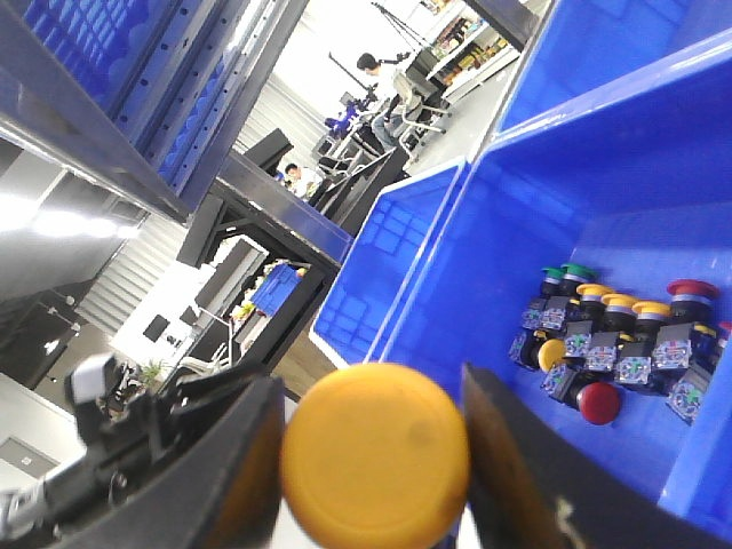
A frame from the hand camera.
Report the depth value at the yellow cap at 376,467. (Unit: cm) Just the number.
10
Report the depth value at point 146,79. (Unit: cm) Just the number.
52
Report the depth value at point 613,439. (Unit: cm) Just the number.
8
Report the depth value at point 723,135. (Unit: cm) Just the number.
42
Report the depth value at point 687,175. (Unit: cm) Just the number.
49
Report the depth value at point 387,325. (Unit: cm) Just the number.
69
